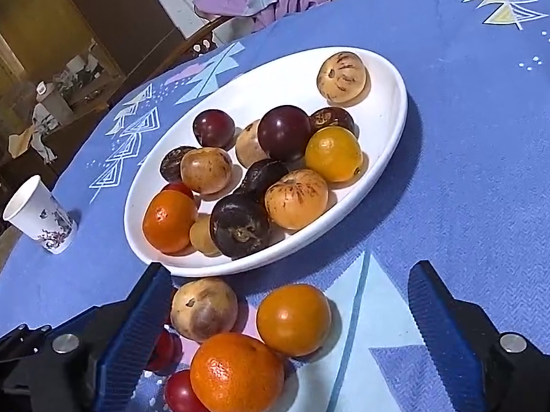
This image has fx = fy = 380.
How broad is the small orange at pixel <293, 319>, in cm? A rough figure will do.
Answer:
Close to 4 cm.
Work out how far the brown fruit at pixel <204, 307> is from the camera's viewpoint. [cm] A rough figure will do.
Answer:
It's 21 cm away.
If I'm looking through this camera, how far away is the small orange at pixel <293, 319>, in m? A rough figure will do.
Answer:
Roughly 0.17 m.
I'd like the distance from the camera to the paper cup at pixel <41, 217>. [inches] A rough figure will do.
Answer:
About 15 in from the camera.
